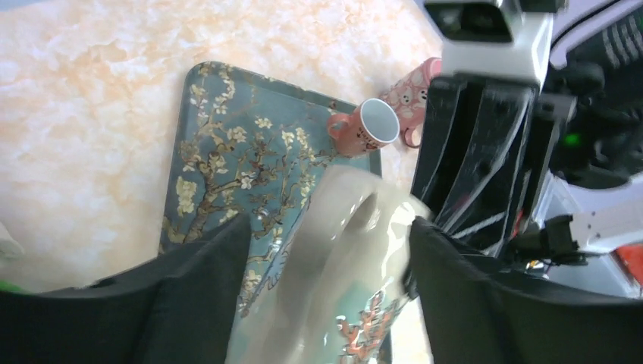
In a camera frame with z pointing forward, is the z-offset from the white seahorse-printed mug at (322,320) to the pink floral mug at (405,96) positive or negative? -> positive
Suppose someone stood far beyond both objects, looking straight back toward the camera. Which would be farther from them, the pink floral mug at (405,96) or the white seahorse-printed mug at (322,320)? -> the white seahorse-printed mug
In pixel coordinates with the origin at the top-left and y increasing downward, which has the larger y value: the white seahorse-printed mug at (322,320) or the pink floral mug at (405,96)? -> the white seahorse-printed mug
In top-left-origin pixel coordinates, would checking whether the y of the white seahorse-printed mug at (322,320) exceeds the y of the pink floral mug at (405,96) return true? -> yes
